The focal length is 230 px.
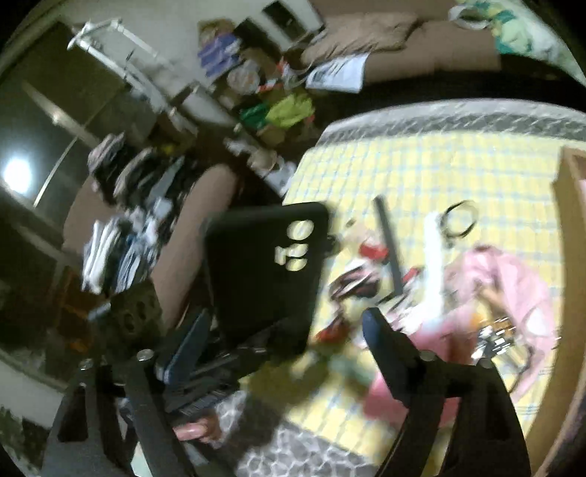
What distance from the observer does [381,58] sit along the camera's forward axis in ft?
2.144

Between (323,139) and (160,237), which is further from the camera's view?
(160,237)

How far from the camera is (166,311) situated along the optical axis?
0.666m

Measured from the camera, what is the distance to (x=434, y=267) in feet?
0.827

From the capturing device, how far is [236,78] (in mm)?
1273

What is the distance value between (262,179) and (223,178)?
205 millimetres

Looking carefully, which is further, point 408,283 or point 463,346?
point 408,283

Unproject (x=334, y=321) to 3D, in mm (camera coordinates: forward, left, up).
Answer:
(291, -57, -111)

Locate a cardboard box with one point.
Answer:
(575, 295)

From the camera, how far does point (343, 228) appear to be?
37.2cm

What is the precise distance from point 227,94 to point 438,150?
1659 mm

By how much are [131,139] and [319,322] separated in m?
1.162

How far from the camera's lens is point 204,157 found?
0.884 m

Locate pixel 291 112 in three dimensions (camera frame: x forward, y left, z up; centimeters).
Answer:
(115.7, 0.5, 71.0)

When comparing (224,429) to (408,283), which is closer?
(408,283)

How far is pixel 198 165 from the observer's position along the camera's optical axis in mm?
925

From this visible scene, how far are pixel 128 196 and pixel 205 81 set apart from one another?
1.219 meters

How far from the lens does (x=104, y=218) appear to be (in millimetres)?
920
